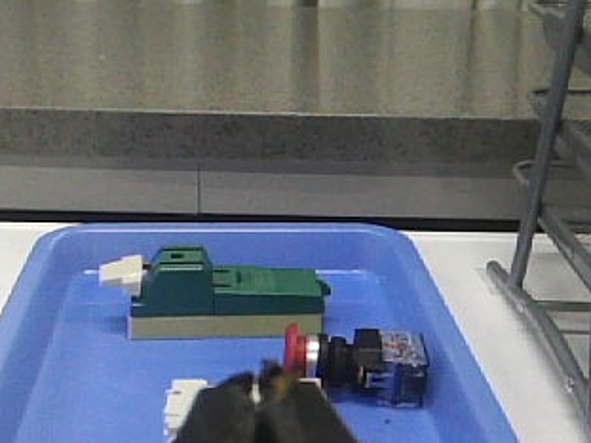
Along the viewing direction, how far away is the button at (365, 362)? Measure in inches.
It's 20 in away.

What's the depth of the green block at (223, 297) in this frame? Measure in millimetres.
563 mm, roughly.

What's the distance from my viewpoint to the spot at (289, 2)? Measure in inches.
About 50 in from the camera.

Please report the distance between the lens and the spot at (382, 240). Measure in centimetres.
The spot at (382, 240) sits about 66 cm away.

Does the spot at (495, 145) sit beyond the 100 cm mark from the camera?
no

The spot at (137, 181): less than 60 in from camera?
yes

